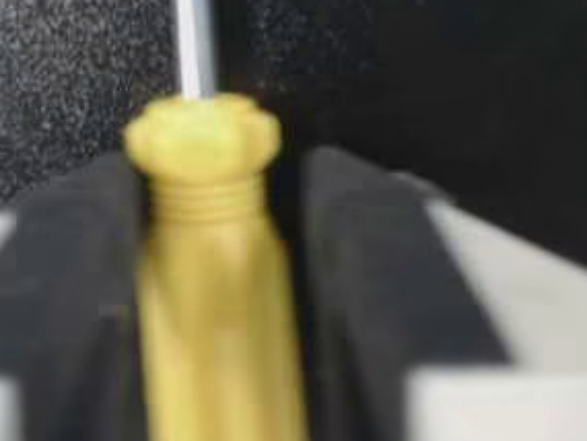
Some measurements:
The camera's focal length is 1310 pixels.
| estimated depth of the yellow handle at <217, 361> | 13.4 centimeters |
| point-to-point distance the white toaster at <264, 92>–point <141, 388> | White toaster not visible |
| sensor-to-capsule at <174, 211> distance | No capsule in view |
| depth to point <233, 382> | 13.5 centimeters |
